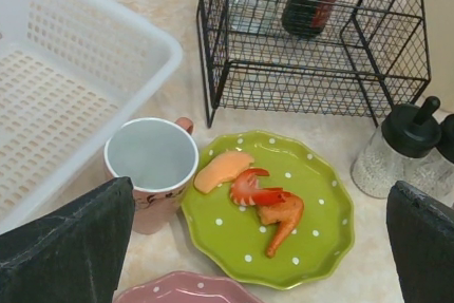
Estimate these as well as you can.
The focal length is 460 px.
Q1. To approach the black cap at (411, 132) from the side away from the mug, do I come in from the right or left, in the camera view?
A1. right

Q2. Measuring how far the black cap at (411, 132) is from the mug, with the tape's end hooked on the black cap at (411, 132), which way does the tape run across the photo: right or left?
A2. left

